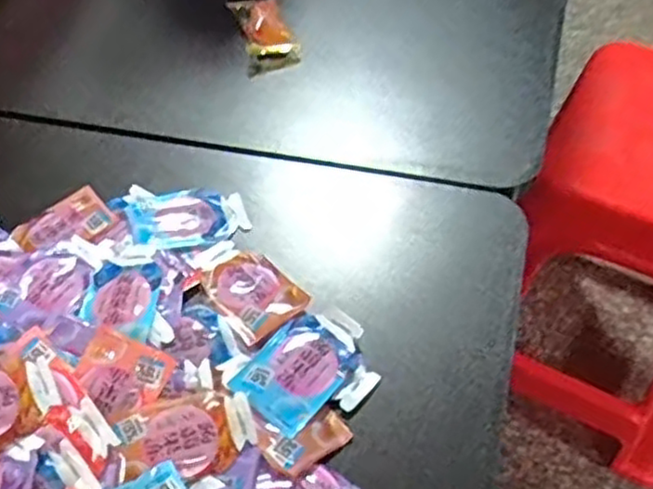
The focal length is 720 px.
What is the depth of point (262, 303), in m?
0.440
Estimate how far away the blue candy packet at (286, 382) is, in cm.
41.0
